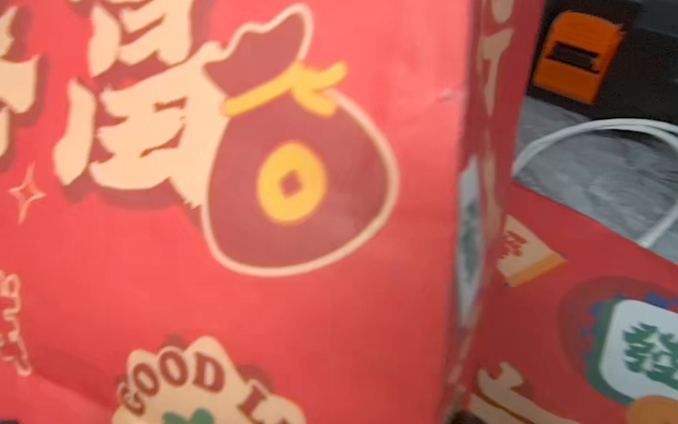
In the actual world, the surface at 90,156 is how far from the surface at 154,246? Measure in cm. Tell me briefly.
Roughly 2.5 centimeters.
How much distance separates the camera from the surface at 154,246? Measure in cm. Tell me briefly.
9.6 centimeters, roughly.
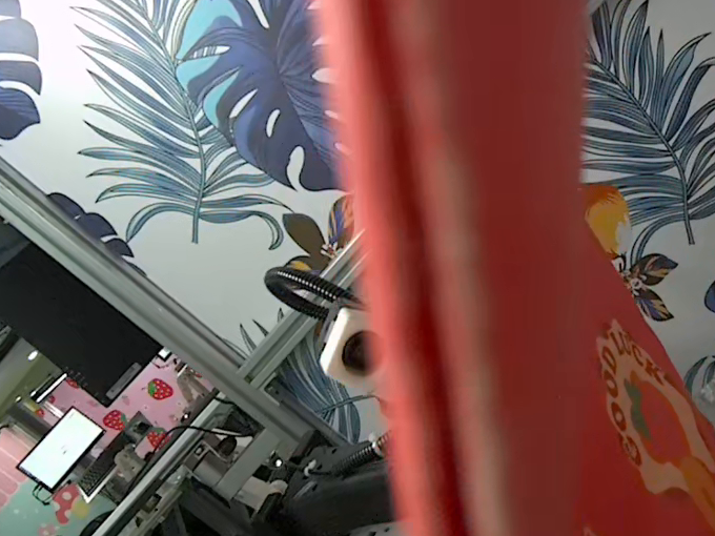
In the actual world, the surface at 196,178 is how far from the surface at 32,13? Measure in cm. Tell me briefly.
Roughly 21.4 centimeters.
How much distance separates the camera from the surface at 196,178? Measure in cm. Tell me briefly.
82.6 centimeters, roughly.
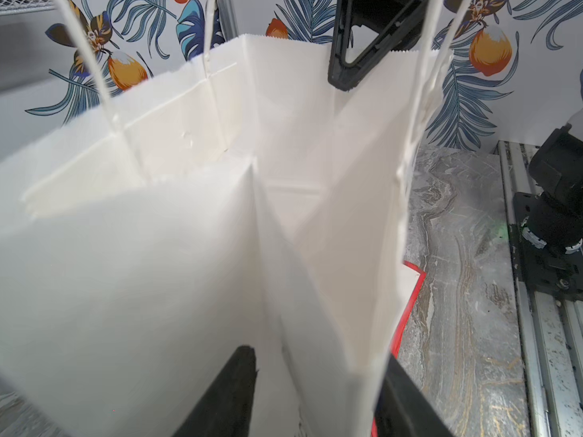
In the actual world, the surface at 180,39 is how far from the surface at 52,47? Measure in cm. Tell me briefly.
Roughly 27.5 centimeters.
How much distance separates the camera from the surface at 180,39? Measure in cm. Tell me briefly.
67.3 centimeters, roughly.
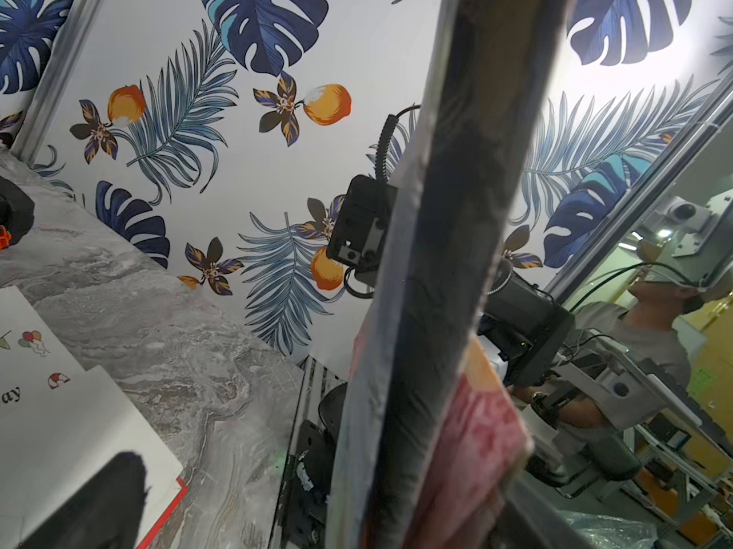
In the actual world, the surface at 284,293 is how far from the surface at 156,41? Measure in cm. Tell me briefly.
Roughly 53.4 centimeters.
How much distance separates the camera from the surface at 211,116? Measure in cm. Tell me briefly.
71.4 centimeters, roughly.
